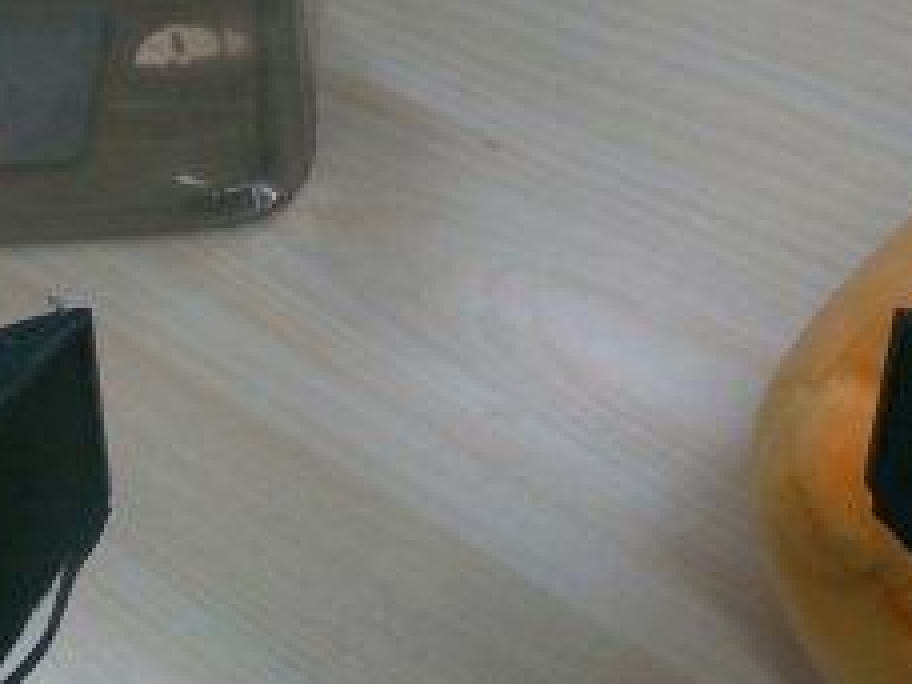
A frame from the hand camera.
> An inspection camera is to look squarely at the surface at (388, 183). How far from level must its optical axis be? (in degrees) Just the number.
90
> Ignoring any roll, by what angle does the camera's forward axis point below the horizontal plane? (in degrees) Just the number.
63
